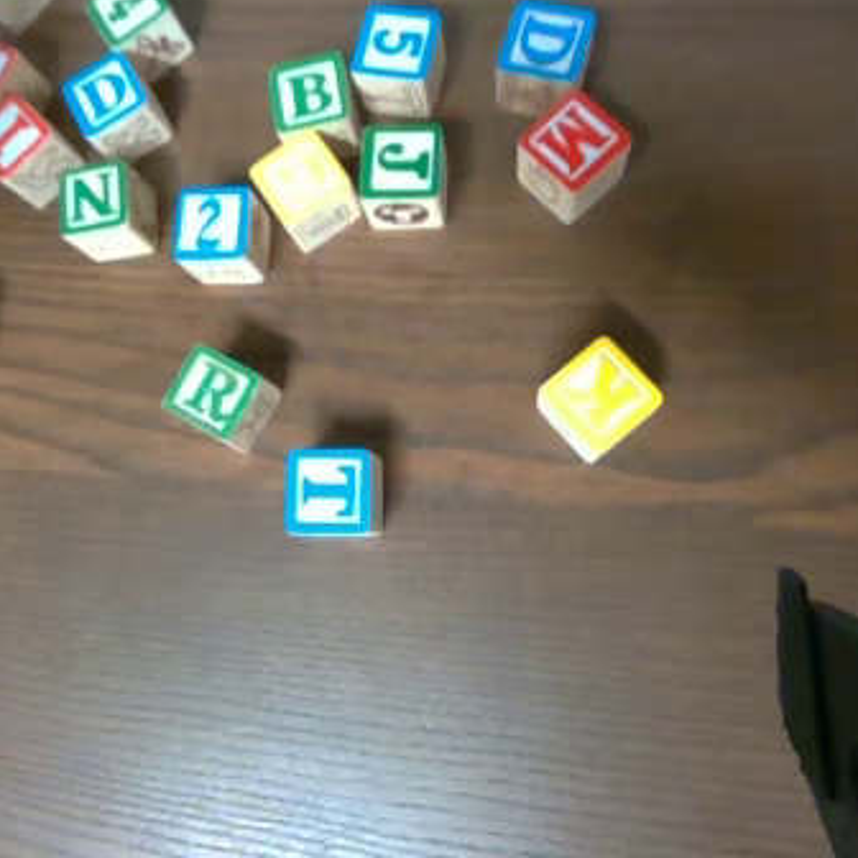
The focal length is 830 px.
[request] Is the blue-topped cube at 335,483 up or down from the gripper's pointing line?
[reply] down
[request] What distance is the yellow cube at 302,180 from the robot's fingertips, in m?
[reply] 0.251 meters
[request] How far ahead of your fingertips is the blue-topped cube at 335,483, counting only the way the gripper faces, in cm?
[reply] 18.1 centimeters
